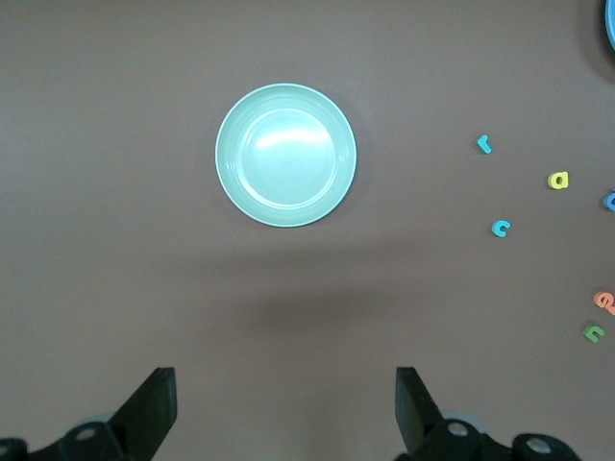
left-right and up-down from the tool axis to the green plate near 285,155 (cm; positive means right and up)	-2.6, 14.4
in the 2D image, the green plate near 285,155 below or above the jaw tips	above
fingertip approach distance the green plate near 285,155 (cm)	38.9
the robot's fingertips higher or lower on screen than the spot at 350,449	higher
